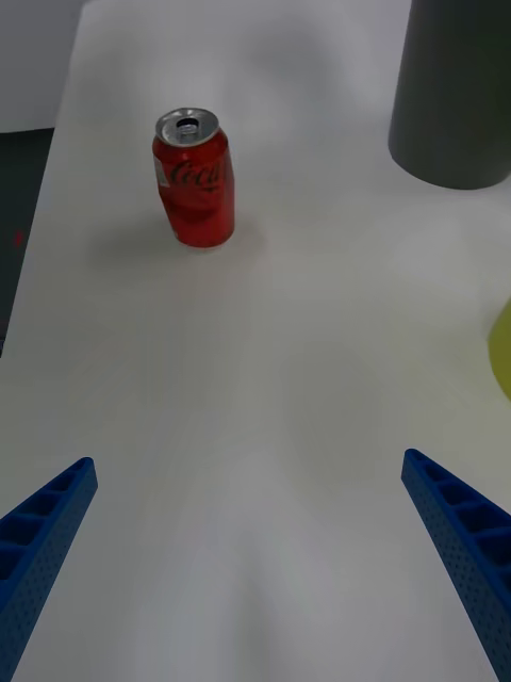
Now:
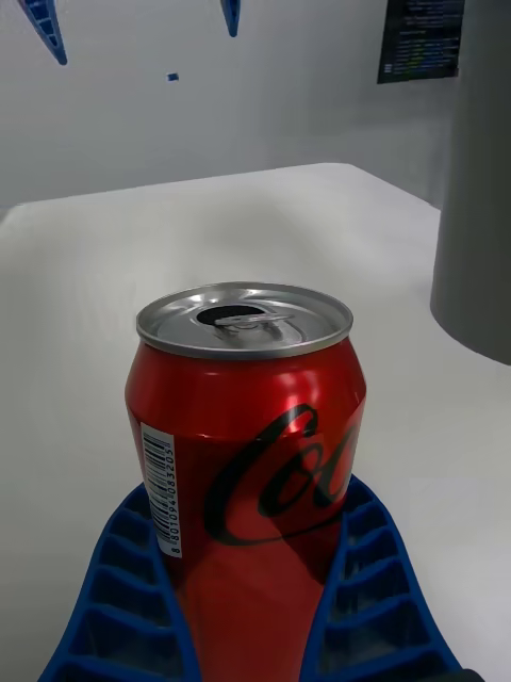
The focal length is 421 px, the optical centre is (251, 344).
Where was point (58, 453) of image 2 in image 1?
[147, 193]
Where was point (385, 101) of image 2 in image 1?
out of view
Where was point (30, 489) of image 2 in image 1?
[135, 207]
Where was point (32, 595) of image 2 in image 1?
[143, 245]
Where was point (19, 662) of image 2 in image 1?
[141, 263]
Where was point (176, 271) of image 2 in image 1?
[220, 86]
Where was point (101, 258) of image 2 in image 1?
[164, 69]
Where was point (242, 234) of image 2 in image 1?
[276, 58]
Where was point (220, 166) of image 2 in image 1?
out of view
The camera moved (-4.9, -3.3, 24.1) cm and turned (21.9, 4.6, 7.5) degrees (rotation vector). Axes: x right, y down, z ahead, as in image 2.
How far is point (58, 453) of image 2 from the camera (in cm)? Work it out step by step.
Match in image 1: (147, 193)
Lens distortion: small
With the camera's turn undone = (147, 193) rotated by (-21.9, -4.6, -7.5) degrees = (109, 374)
Parallax in y = 374 - 453 = -79 px
Pixels from centre = 374 - 344 = 30 px
Depth = (focal length * move down - pixels from centre * move ahead) / parallax = (421 * (-3.3) - 30 * 24.1) / (-79) = (-1389.3 - 723) / (-79) = -2112.3 / (-79) = 26.7 cm
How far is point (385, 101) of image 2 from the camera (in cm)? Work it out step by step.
Match in image 1: out of view, so can't triangulate
Depth by eye ≈ 149.6 cm
